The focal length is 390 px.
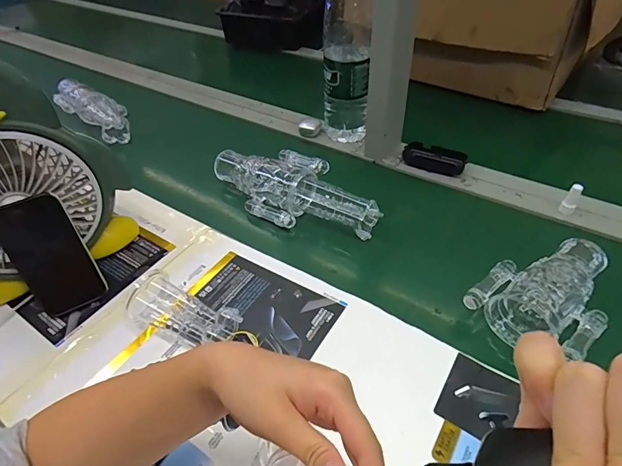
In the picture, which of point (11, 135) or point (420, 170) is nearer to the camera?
point (11, 135)

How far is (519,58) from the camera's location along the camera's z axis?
77.1 cm

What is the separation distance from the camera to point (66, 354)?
47.5cm

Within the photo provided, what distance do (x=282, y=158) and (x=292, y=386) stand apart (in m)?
0.486

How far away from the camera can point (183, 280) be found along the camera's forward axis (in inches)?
21.45

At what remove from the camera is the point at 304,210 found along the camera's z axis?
25.14 inches

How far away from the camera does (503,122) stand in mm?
869

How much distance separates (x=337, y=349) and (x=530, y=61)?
0.678 m

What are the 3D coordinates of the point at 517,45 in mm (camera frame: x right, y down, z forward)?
(391, -356, 748)

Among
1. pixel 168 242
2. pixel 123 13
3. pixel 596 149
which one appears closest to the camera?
pixel 168 242

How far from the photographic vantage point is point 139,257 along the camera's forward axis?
59.1 cm

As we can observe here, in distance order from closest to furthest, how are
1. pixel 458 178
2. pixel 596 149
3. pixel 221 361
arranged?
pixel 221 361, pixel 458 178, pixel 596 149

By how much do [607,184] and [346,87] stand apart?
0.623m

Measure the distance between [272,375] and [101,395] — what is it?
17.2 centimetres

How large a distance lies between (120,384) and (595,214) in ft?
2.212

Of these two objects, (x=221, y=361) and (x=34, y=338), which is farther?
(x=34, y=338)

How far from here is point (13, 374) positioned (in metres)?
0.461

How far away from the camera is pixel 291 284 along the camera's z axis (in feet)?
1.740

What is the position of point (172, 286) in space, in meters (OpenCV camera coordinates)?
(-0.179, 0.069, 0.507)

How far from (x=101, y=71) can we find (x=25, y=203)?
0.902 metres

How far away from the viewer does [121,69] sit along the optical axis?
3.714ft

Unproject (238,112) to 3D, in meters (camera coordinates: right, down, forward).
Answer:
(-0.179, -0.296, 0.967)

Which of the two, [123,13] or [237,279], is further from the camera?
[123,13]
